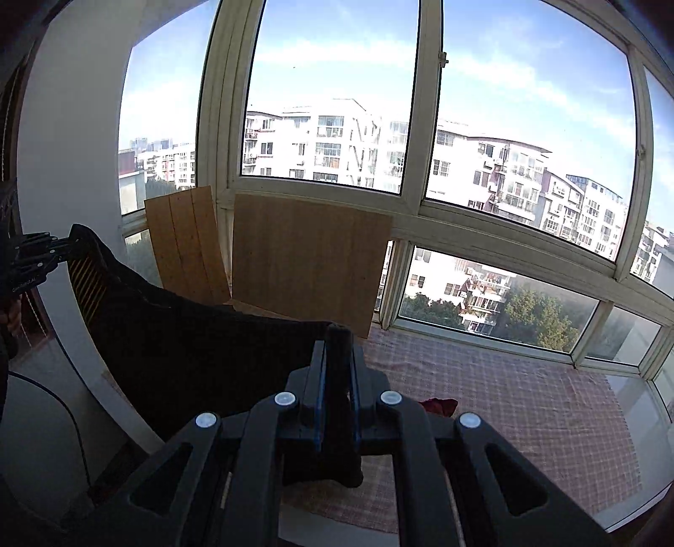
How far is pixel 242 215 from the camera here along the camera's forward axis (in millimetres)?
851

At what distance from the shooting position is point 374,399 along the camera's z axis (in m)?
0.077

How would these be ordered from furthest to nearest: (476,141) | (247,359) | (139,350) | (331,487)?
(476,141) > (331,487) > (139,350) > (247,359)

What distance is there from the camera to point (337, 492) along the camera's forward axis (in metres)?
0.393

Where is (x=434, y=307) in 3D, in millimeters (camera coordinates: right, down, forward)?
(342, 89, 871)

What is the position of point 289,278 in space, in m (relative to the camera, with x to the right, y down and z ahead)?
(-0.162, -0.014, 0.864)

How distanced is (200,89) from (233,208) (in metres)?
0.513

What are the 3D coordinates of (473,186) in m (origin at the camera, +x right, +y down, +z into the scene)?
(0.402, -0.285, 0.656)

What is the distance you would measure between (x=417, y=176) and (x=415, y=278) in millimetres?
342

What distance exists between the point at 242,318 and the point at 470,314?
0.875 metres

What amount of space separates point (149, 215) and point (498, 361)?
1.251 meters

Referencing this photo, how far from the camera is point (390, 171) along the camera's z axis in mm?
706

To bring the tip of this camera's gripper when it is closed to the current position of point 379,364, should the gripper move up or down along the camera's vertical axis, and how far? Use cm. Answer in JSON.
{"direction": "down", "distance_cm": 20.8}

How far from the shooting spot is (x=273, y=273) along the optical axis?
877 mm

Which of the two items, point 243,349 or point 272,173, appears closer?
point 243,349

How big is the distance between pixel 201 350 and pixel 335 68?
0.851 meters

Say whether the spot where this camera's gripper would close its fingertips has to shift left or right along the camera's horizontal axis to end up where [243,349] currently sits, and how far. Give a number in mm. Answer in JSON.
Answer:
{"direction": "left", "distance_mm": 56}

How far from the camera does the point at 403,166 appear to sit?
68.8 centimetres

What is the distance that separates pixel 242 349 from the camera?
142 millimetres

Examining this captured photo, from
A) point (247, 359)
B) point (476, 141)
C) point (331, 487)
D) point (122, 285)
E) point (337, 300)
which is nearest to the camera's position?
point (247, 359)

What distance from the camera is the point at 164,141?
25.24 inches

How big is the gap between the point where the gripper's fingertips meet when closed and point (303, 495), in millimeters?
463

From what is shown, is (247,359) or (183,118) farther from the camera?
(183,118)

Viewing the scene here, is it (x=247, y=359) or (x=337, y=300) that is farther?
(x=337, y=300)

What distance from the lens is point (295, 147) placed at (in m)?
0.758

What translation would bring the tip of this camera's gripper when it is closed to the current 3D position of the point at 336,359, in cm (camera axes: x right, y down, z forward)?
(-0.1, -0.3, -2.2)

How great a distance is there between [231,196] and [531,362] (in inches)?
51.16
